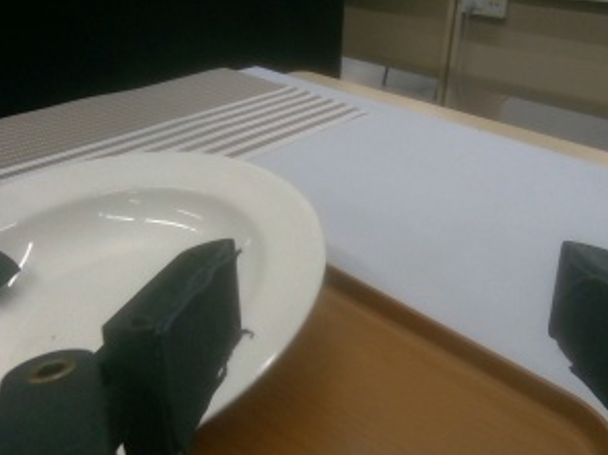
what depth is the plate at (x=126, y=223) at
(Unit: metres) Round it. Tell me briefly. Looking through the camera, the plate at (x=126, y=223) is about 0.28m away.
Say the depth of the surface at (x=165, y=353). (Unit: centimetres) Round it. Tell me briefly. The camera sees the surface at (x=165, y=353) at a depth of 6cm.
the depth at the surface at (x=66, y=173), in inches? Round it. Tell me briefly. From the lens, the surface at (x=66, y=173) is about 12in away.
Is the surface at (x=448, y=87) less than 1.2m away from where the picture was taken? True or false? False
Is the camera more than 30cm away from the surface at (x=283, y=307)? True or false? False
